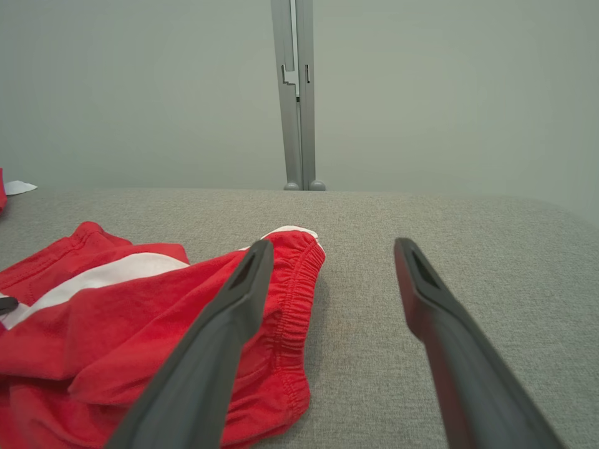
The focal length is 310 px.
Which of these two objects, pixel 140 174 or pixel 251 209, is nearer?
pixel 251 209

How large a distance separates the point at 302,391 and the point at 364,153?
565mm

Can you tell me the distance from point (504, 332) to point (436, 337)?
189mm

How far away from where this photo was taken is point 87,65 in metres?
0.599

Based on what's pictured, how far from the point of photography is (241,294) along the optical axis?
8.5cm

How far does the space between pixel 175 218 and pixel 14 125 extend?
0.597 meters

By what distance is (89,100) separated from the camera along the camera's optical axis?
24.90 inches

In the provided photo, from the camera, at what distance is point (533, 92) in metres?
0.560

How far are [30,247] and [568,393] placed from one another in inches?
18.17

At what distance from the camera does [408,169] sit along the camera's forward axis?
669mm

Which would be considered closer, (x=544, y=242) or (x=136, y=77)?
(x=544, y=242)

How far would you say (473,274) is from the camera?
0.859ft

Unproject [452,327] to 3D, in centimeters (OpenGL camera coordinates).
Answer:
(3.7, -2.5, -7.1)

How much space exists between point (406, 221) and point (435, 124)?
375 mm

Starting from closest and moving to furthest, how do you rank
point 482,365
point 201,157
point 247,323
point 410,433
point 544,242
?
1. point 482,365
2. point 247,323
3. point 410,433
4. point 544,242
5. point 201,157

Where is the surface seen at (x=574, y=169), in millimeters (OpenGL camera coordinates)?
(620, 124, -633)

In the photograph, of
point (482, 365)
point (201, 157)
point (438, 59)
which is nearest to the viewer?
point (482, 365)

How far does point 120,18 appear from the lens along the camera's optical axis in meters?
0.554

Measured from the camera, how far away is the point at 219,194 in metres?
0.415

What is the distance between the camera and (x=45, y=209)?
0.386 metres

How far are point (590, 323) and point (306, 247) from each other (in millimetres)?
227

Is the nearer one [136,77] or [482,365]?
[482,365]

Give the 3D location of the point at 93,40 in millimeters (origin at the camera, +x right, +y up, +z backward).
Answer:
(-381, 341, -575)
